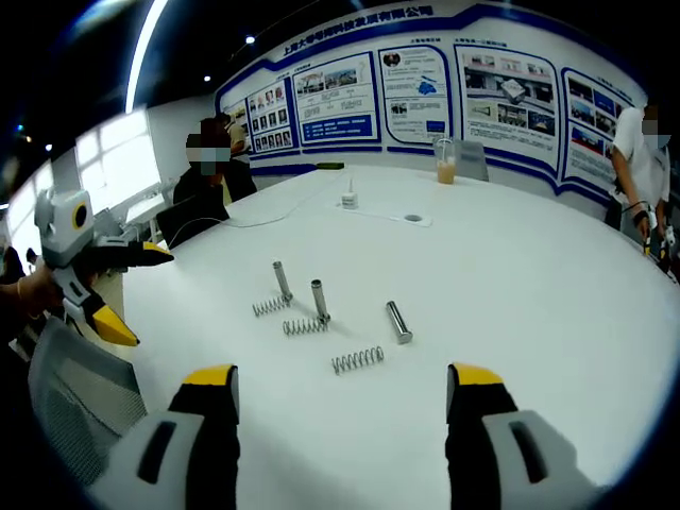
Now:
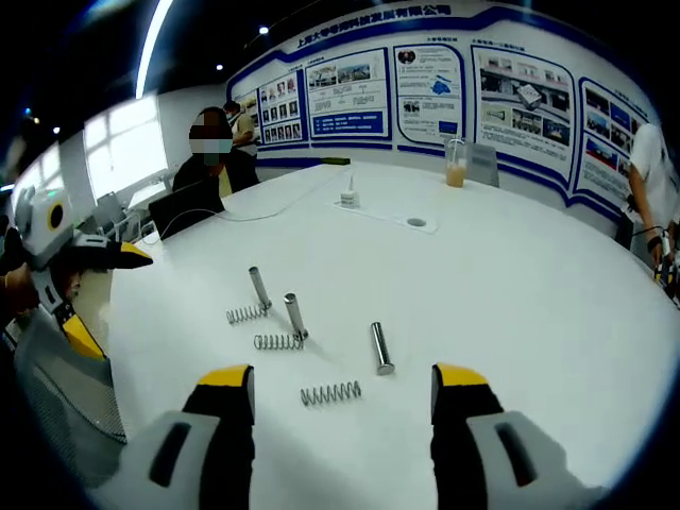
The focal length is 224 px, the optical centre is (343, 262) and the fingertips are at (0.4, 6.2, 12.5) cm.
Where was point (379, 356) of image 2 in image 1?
[398, 328]
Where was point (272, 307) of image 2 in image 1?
[293, 298]
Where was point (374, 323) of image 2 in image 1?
[389, 302]
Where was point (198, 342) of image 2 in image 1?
[226, 336]
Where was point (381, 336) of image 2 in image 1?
[397, 312]
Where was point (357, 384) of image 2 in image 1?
[380, 349]
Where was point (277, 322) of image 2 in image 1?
[300, 310]
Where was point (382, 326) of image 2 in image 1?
[396, 304]
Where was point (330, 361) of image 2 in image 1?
[353, 337]
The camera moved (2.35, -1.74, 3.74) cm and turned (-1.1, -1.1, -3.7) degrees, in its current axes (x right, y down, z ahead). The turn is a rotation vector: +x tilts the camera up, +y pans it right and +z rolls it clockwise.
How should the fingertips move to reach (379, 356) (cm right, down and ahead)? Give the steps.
Same point in image 1: (398, 328)
Lens distortion: too large to triangulate
Estimated depth: about 19.5 cm
Right of the camera: about 3.4 cm
Down from the camera: about 8.8 cm
From the fingertips = (right, down, depth) - fingertips = (3.4, 8.8, 19.5) - (0.4, 6.2, 12.5) = (3.0, 2.6, 7.0) cm
Between the fingers? no
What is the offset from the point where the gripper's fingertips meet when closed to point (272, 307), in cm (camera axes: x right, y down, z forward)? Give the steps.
Same point in image 1: (293, 298)
Lens distortion: too large to triangulate
Estimated depth: about 27.0 cm
Right of the camera: about -9.1 cm
Down from the camera: about 5.7 cm
From the fingertips = (right, down, depth) - fingertips = (-9.1, 5.7, 27.0) - (0.4, 6.2, 12.5) = (-9.5, -0.5, 14.5) cm
Between the fingers? no
